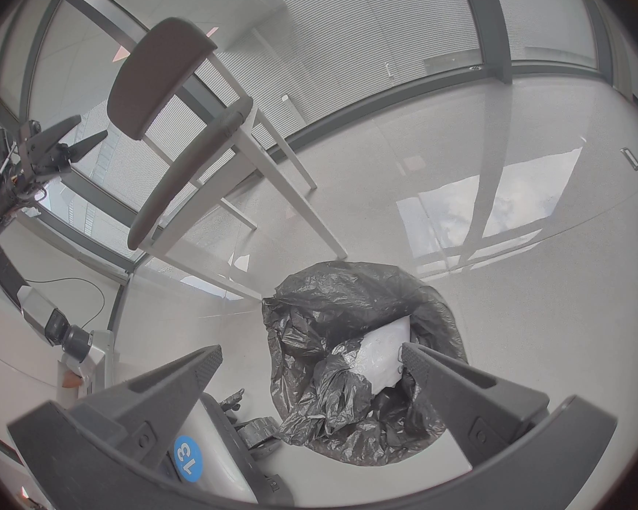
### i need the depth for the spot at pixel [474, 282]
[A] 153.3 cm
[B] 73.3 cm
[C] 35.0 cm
C

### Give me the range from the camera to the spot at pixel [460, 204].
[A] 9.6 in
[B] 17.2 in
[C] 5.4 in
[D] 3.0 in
B

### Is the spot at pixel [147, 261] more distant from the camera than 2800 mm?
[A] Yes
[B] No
B

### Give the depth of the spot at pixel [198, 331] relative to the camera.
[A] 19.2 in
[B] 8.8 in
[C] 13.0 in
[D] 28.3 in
D

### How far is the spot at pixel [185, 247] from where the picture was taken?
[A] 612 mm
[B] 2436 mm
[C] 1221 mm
C

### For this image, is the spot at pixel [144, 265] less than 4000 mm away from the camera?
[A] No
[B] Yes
B

